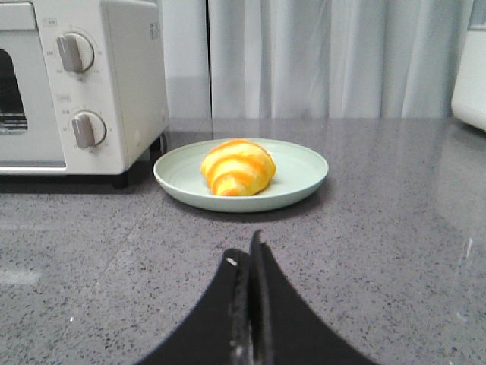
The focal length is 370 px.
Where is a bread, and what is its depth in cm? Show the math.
Pixel: (238, 167)
Opposite edges: (207, 184), (268, 153)
Span in pixels = √((268 − 207)² + (184 − 153)²) = 68 px
Real span ≈ 7.5 cm
Distance = focal length × real span ÷ span in pixels = 370 × 7.5 ÷ 68 = 40.8 cm
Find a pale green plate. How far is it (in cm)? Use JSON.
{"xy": [302, 169], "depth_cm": 45.9}
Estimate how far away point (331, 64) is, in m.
0.722
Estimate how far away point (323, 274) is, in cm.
27.9
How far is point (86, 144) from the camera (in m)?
0.372
